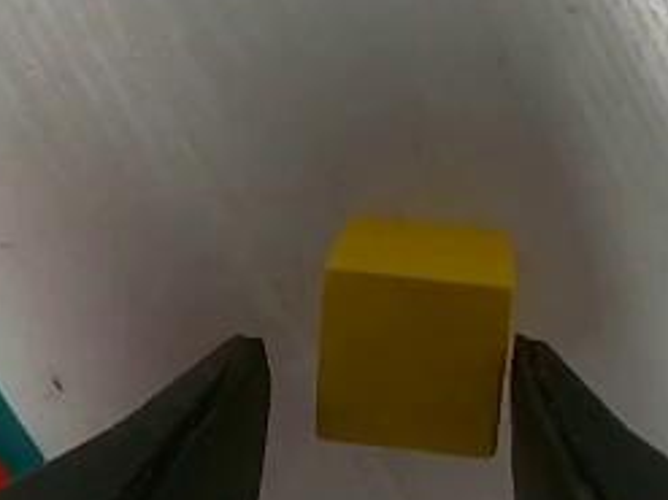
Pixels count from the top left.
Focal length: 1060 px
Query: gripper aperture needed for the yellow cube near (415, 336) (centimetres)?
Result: 2.5 centimetres.
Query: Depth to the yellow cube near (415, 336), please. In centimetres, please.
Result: 13.9 centimetres.
